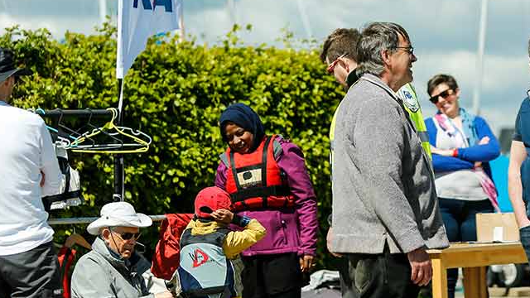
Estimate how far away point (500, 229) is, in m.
8.336
